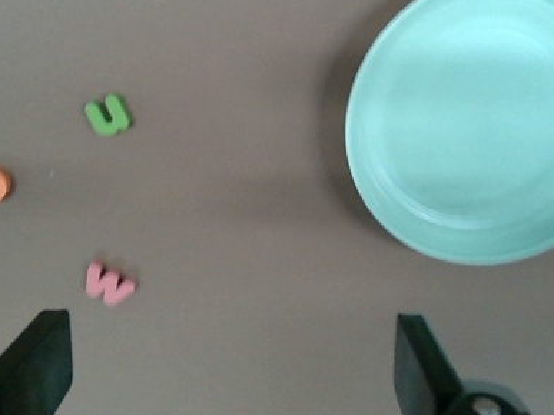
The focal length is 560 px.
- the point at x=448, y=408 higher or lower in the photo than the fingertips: Lower.
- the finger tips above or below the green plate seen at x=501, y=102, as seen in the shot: Below.
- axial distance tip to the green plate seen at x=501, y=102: 21.6 centimeters.
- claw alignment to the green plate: 16.7 centimeters to the right / 5.1 centimeters up.
